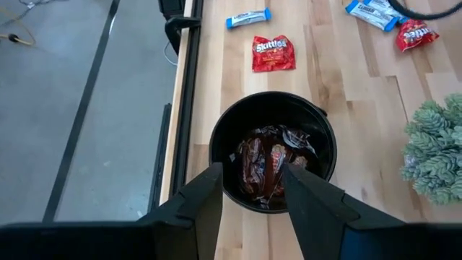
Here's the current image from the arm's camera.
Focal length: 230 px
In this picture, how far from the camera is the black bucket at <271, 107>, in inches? 12.5 inches.
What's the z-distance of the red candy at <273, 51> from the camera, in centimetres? 44.0 centimetres.
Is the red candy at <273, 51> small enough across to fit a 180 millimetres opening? Yes.
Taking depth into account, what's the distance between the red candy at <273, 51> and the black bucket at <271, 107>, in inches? 6.8 inches.
